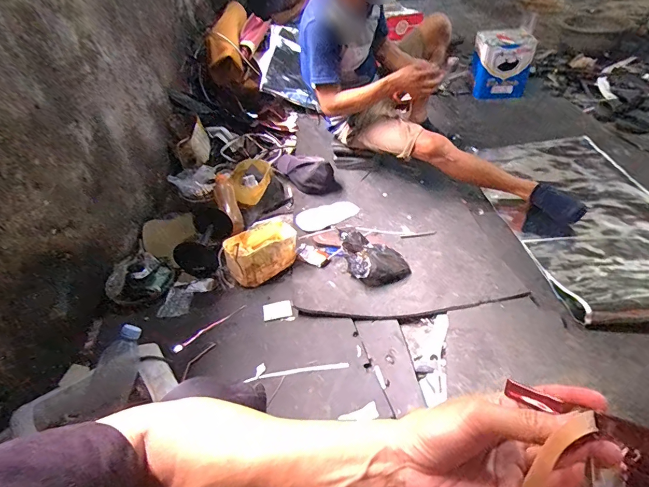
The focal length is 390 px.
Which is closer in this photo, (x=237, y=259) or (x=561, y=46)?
(x=237, y=259)

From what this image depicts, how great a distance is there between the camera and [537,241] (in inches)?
45.34

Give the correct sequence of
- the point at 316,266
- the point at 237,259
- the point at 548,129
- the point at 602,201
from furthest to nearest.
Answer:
the point at 548,129, the point at 602,201, the point at 316,266, the point at 237,259

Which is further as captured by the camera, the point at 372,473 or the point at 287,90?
the point at 287,90

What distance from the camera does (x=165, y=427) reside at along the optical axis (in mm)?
314

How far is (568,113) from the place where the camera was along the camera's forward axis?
175.8cm

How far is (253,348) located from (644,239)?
3.697ft

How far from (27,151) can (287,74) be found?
1.209m

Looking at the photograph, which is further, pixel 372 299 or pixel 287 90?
pixel 287 90

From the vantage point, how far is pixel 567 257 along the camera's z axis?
107.3 centimetres

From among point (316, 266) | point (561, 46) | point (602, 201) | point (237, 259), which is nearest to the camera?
point (237, 259)

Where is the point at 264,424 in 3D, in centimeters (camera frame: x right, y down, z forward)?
(-5.1, 15.2, 32.4)

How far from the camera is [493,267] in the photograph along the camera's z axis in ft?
3.473

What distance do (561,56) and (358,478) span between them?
2.713m

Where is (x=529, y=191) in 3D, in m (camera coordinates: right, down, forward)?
(0.686, -0.173, 1.292)

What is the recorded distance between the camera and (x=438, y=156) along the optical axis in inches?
49.71

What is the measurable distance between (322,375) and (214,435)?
0.540m

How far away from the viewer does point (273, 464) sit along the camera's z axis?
0.292 m

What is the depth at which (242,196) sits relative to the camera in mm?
1338

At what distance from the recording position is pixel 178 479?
30.0 cm

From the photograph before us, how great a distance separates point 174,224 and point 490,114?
1.542 meters

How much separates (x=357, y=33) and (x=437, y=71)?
28.7 cm

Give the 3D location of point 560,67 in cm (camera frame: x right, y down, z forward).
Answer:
(130.5, -97.5, 213.7)
